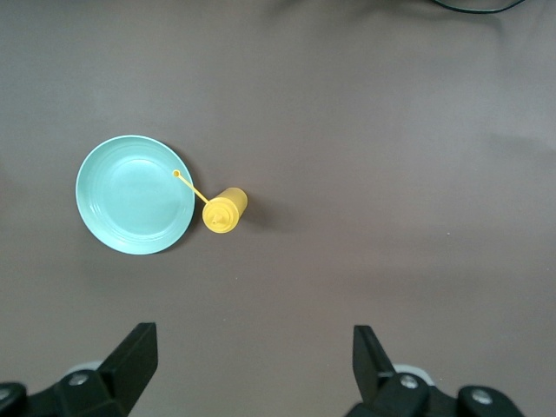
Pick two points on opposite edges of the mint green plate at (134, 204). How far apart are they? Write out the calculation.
True size ~ 19.8 cm
Edges: (135, 135), (135, 254)
Apparent size = 254 - 135 = 119 px
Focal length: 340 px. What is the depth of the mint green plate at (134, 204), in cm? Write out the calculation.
Depth = focal length * true size / apparent size = 340 * 19.8 / 119 = 56.6 cm
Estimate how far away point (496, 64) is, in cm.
54.1
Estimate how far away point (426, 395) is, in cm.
9.8
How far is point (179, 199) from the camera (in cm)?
56.8
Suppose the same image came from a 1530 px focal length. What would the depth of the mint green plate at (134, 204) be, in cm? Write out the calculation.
Depth = focal length * true size / apparent size = 1530 * 19.8 / 119 = 254.6 cm
